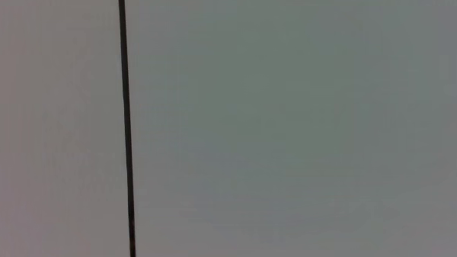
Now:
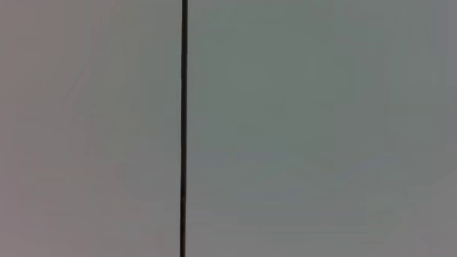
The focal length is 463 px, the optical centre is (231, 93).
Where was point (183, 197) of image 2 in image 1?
[132, 222]
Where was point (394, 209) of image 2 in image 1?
[347, 220]
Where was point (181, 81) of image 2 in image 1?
[124, 102]
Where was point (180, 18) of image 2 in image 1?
[119, 38]
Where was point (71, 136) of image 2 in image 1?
[10, 165]
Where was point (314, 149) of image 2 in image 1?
[264, 164]
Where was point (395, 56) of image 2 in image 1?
[340, 67]
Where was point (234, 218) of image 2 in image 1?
[187, 240]
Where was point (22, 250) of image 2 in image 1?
out of view
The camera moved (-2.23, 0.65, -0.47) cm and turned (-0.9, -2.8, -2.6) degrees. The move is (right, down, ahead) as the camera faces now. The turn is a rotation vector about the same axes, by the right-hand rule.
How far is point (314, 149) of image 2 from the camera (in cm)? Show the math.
Same point in image 1: (264, 164)
Lens distortion: small
Corrected for the turn = (264, 164) rotated by (0.9, 2.8, 2.6) degrees = (284, 159)
Parallax in x = 284 - 314 = -30 px
Pixels from centre = 284 - 231 = 53 px
Depth = (focal length × move right - pixels from centre × move ahead) / parallax = (463 × (-2.23) - 53 × (-0.47)) / (-30) = (-1032.49 - (-24.91)) / (-30) = -1007.58 / (-30) = 33.6 cm
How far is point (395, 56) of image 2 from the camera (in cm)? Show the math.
Same point in image 1: (340, 67)
Lens distortion: small
Corrected for the turn = (340, 67) rotated by (0.9, 2.8, 2.6) degrees = (366, 65)
Parallax in x = 366 - 395 = -29 px
Pixels from centre = 366 - 231 = 135 px
Depth = (focal length × move right - pixels from centre × move ahead) / parallax = (463 × (-2.23) - 135 × (-0.47)) / (-29) = (-1032.49 - (-63.45)) / (-29) = -969.04 / (-29) = 33.4 cm
